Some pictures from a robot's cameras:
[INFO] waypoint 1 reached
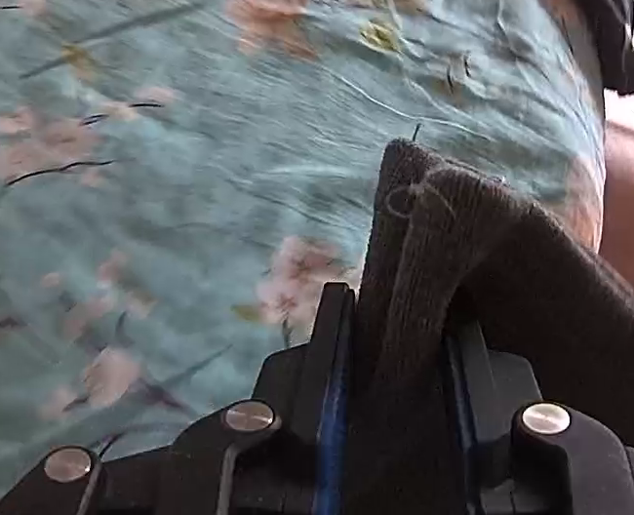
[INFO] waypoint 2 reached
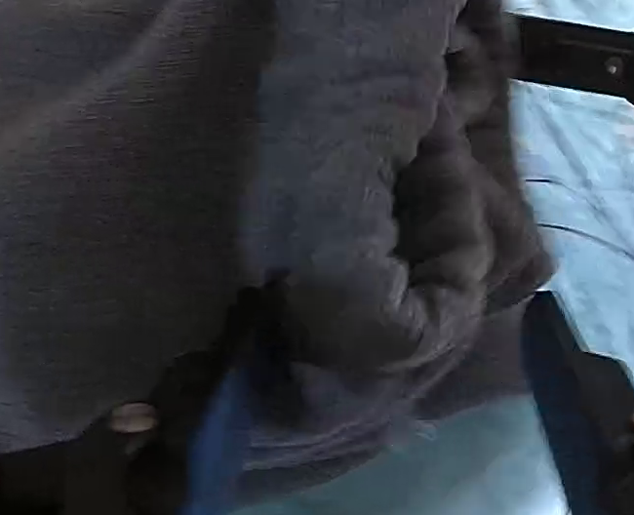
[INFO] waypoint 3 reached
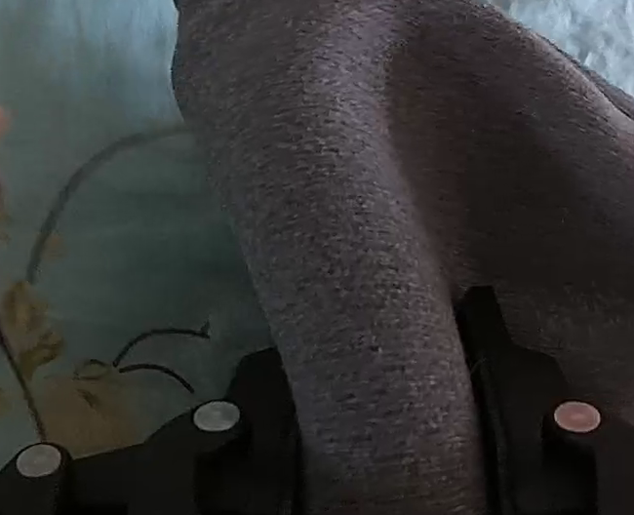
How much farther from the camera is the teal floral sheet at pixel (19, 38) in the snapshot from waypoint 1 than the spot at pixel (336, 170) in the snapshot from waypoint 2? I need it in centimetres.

18.8 cm

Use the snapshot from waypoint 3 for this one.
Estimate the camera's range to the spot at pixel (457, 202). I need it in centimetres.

around 11.3 cm

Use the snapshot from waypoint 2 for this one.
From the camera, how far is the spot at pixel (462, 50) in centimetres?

around 10.2 cm

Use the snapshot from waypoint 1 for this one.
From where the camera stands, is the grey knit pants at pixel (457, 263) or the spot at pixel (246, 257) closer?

the grey knit pants at pixel (457, 263)

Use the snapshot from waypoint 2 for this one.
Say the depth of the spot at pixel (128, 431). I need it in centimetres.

around 8.0 cm

